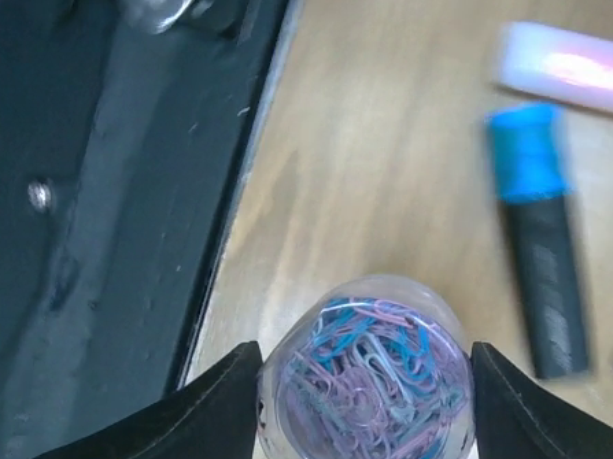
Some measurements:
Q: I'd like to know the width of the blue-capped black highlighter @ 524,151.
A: 23 mm
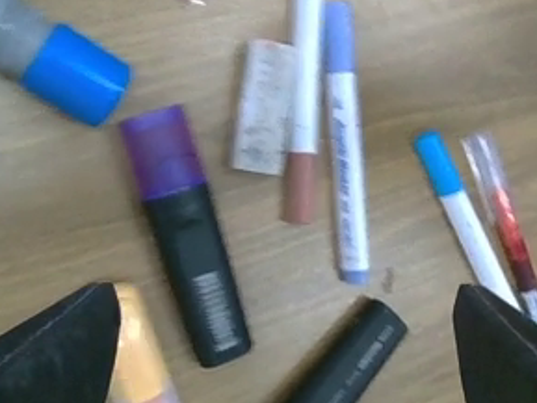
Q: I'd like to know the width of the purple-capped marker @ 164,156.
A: 24 mm
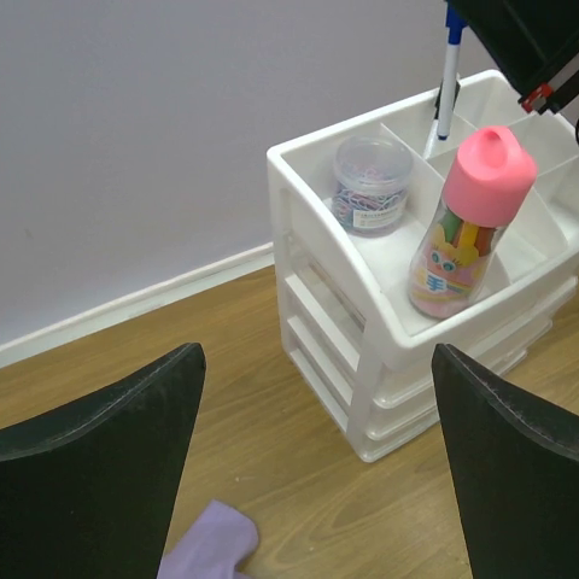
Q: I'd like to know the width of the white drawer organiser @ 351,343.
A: 325 mm
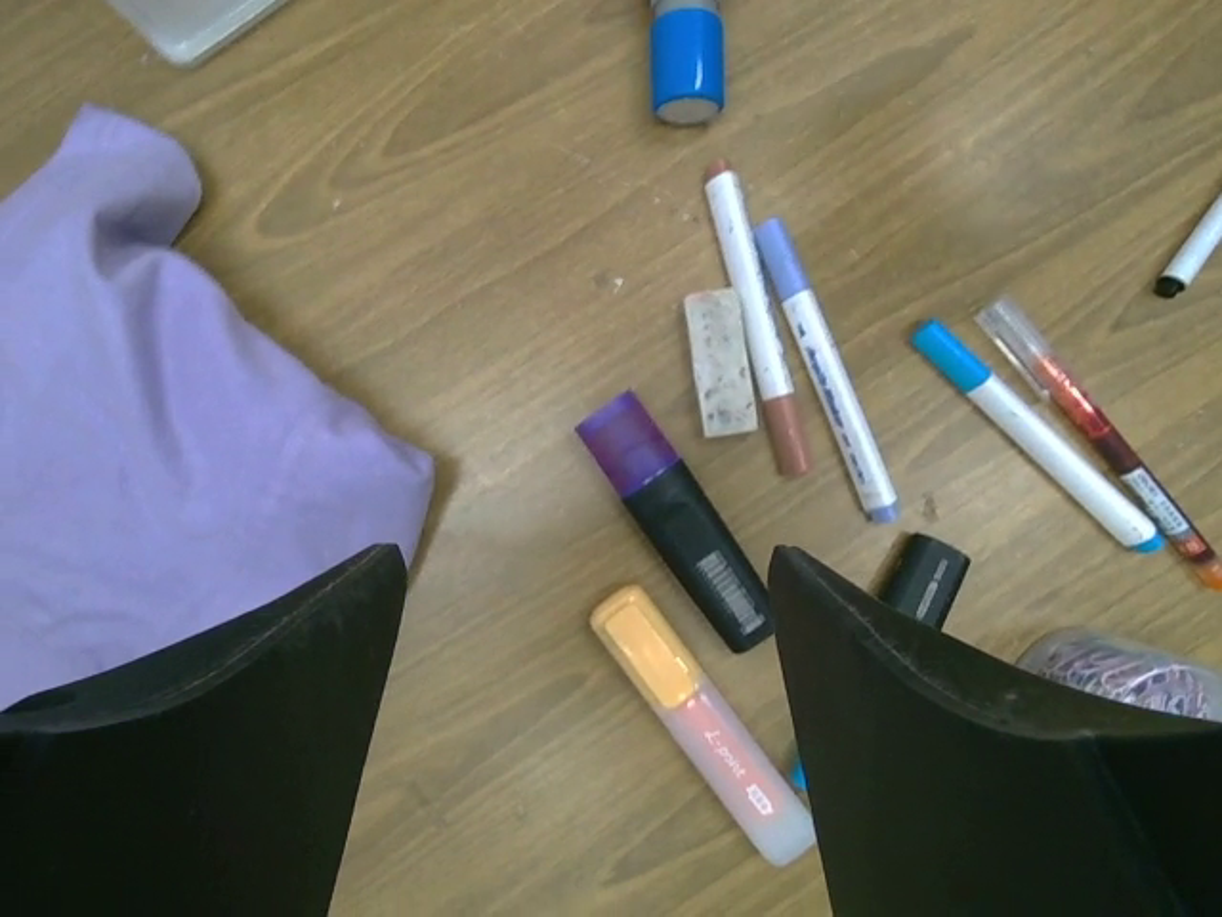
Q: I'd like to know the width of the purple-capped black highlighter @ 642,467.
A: 25 mm
